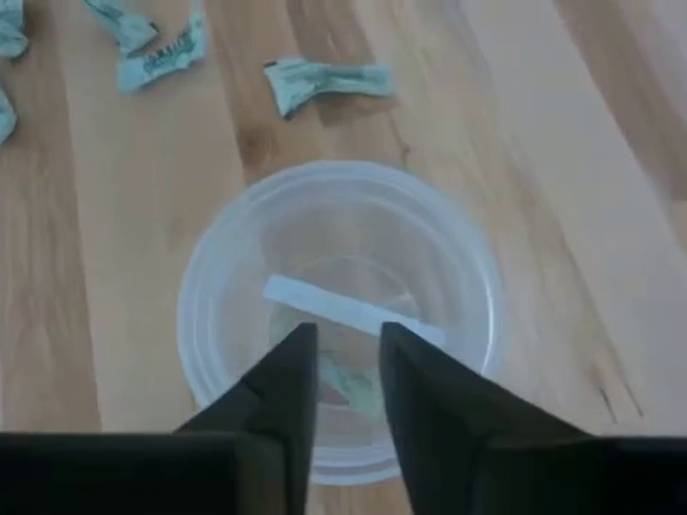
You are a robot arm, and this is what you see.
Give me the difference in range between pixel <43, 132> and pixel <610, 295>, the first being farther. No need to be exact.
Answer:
4 cm.
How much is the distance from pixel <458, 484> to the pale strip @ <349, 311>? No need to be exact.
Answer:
14 cm.
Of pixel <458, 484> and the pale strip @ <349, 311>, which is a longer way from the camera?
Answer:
The pale strip @ <349, 311>.
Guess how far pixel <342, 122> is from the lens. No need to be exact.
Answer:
23 cm.
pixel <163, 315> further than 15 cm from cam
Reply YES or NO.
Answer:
YES.
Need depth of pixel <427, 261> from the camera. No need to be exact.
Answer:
19 cm.
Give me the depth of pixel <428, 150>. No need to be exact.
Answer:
23 cm.
